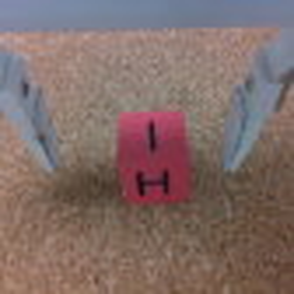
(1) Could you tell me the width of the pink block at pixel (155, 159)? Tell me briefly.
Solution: The pink block at pixel (155, 159): about 3.1 centimeters.
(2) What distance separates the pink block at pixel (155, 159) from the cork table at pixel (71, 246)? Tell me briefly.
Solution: 6.6 centimeters
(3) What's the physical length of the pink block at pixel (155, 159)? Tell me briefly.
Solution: About 4.4 centimeters.
